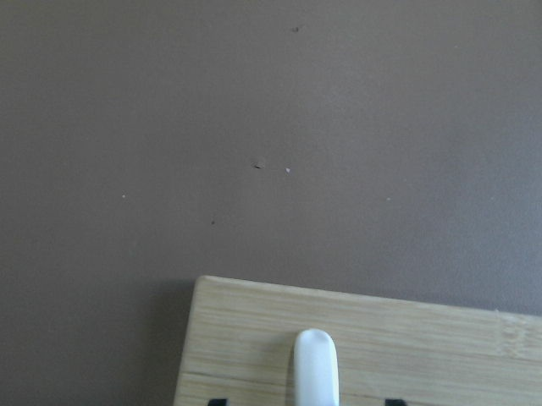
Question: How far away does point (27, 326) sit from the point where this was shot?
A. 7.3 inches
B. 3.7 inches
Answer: A

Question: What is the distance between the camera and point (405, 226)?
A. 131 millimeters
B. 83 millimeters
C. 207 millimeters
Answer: C

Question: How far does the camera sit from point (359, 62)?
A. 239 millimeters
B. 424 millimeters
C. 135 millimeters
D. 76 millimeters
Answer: A

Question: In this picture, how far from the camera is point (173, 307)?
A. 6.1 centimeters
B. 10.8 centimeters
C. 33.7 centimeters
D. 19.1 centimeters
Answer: D

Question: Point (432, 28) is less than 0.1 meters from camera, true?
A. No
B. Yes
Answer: A

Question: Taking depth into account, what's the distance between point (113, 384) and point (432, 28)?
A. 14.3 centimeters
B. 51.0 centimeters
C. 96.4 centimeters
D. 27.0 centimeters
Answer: D

